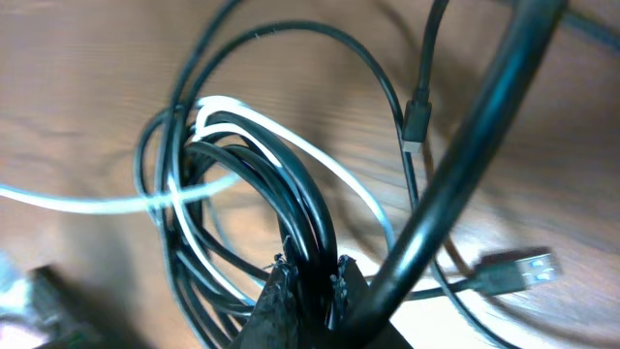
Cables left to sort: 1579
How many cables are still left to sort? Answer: 1579 cables
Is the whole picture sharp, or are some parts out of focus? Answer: Some parts are out of focus, with the tabletop and the edges of the picture looking blurry.
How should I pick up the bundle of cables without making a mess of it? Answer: Grip it around the gathered middle and lift slowly so the loose ends don't snag.
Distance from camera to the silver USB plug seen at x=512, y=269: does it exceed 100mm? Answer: yes
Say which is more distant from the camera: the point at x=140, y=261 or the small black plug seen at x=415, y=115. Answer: the point at x=140, y=261
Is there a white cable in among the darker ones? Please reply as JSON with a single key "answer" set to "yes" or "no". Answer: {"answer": "yes"}
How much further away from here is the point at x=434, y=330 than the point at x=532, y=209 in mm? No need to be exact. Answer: around 23mm
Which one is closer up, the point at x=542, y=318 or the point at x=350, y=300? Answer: the point at x=350, y=300
